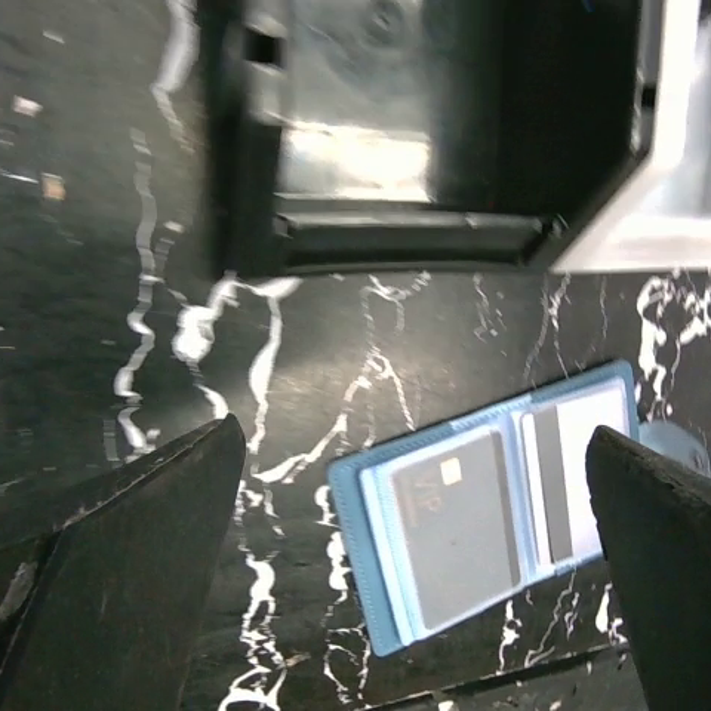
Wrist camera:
With respect to the gripper tips, the lateral displacement of the blue card holder @ column 461, row 511 is 21 millimetres right.
